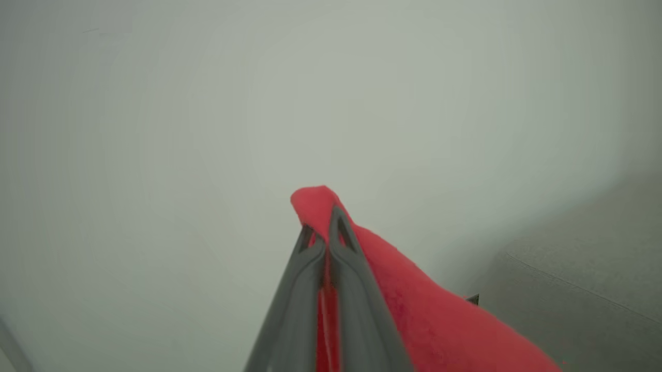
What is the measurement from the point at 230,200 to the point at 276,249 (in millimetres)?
151

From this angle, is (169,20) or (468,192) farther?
(468,192)

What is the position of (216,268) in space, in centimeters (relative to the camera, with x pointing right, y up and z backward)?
(-24.6, -19.5, -55.1)

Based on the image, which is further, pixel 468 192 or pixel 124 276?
pixel 468 192

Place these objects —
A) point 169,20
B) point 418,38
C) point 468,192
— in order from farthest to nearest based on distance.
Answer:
point 468,192
point 418,38
point 169,20

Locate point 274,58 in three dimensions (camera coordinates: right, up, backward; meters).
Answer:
(-0.109, 0.240, -0.498)

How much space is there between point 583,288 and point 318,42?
636 millimetres

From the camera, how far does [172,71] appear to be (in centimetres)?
46.3

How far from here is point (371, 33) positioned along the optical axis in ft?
1.738

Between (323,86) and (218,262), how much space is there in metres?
0.443

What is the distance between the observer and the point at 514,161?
0.685 m

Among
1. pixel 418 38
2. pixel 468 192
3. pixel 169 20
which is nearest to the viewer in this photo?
pixel 169 20

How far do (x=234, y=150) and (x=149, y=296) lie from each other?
0.362m

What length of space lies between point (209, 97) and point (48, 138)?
297mm

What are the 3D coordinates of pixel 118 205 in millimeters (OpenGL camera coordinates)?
(-412, -51, -482)

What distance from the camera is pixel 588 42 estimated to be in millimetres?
664

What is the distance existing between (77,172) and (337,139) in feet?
1.662

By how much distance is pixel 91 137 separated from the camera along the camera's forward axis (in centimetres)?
45.1

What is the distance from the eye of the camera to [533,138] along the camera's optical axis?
0.683m

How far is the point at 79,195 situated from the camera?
46.3 centimetres

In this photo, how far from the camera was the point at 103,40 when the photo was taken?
0.426 meters

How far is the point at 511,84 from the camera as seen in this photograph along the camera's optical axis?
631 mm

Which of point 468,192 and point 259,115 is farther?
point 468,192
